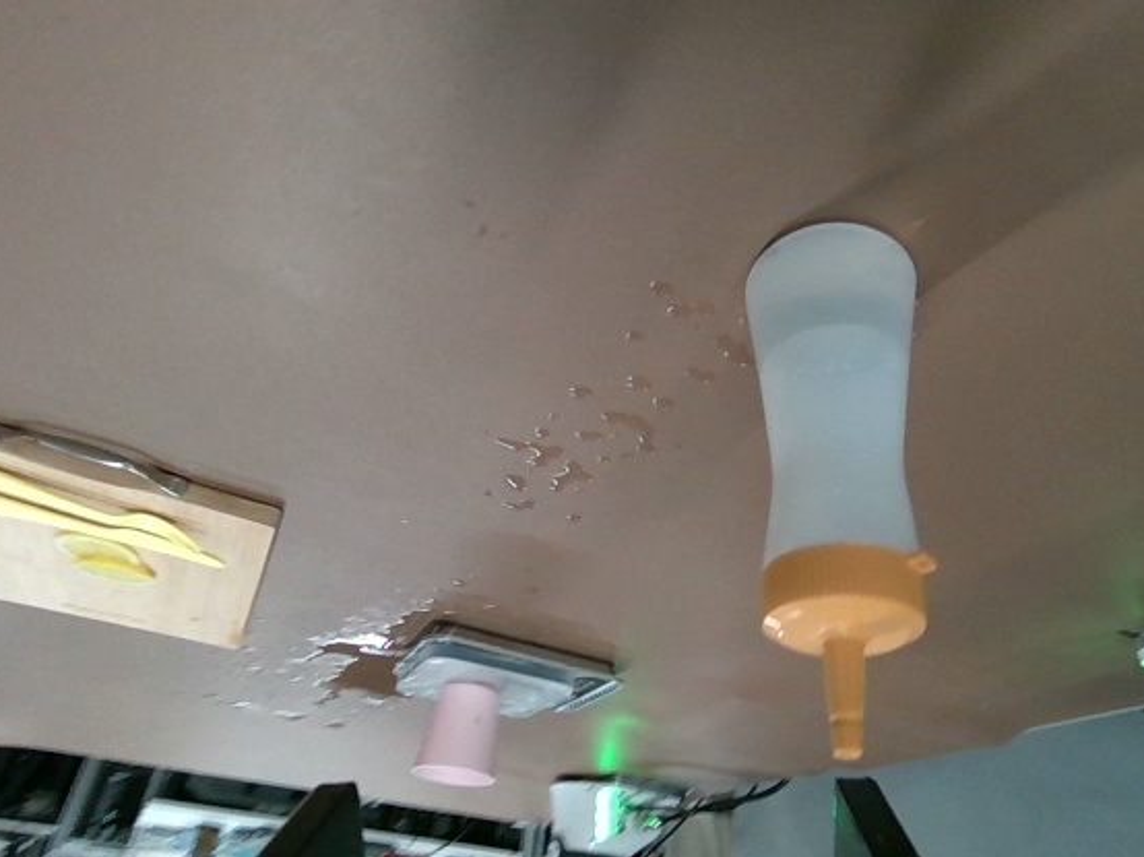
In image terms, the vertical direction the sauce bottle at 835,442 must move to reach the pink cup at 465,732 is down.
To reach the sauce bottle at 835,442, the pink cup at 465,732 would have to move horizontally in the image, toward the right.
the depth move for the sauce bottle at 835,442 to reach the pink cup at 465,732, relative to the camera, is farther
